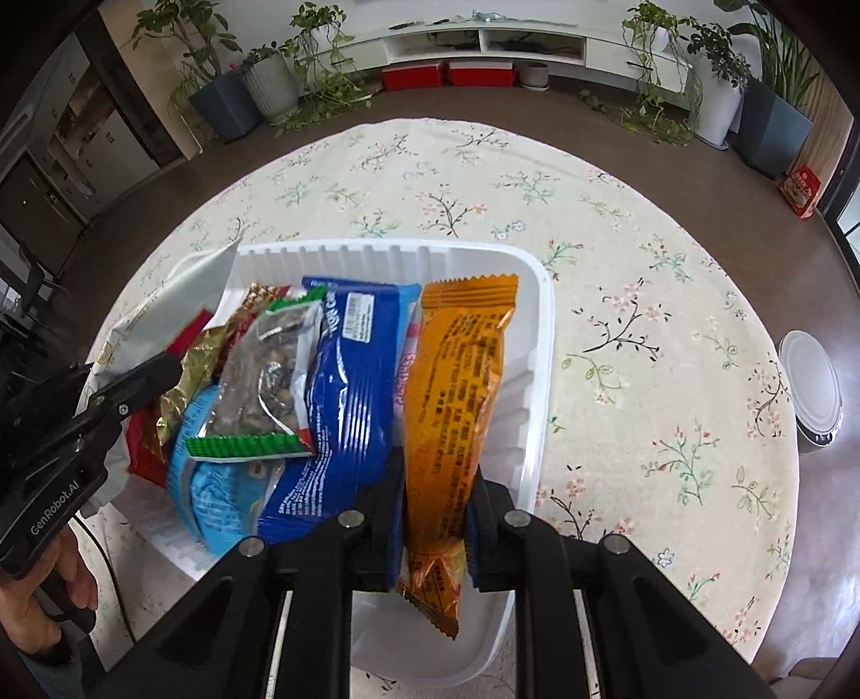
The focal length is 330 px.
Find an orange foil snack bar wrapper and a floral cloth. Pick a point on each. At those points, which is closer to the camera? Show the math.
Orange foil snack bar wrapper: pixel (455, 375), depth ≈ 9.0 cm
Floral cloth: pixel (670, 430), depth ≈ 12.9 cm
Depths: 9.0 < 12.9
Answer: orange foil snack bar wrapper
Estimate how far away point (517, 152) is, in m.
0.223
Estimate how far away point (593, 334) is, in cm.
15.5
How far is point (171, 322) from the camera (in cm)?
11.2
